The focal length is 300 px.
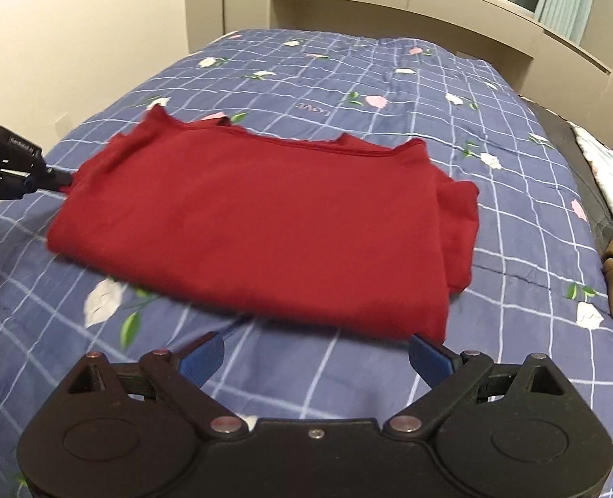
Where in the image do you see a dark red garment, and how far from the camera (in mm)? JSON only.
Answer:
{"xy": [252, 225], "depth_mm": 273}

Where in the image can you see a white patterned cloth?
(607, 164)

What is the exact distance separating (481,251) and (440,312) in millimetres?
125

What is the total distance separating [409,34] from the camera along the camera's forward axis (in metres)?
1.390

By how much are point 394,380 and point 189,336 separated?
158 mm

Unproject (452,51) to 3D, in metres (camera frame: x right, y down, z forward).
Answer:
(0.896, -1.253, 1.462)

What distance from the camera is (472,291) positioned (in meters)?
0.249

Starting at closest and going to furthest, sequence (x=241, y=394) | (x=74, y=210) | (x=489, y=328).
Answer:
1. (x=241, y=394)
2. (x=489, y=328)
3. (x=74, y=210)

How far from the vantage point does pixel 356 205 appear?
0.947 ft

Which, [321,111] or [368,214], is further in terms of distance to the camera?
[321,111]

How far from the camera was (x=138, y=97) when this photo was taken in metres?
0.518

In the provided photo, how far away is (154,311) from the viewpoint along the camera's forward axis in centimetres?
23.0

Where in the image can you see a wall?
(88, 42)

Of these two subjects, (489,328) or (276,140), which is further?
(276,140)

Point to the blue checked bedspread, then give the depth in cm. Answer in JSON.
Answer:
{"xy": [394, 83], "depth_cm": 58.5}

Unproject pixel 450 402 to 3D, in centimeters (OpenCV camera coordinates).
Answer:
(3.5, 3.7, 6.1)

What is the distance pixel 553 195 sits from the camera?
13.94 inches

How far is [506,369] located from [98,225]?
341mm

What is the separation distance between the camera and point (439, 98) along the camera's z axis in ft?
1.792

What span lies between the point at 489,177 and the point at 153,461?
0.458 m

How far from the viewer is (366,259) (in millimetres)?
243
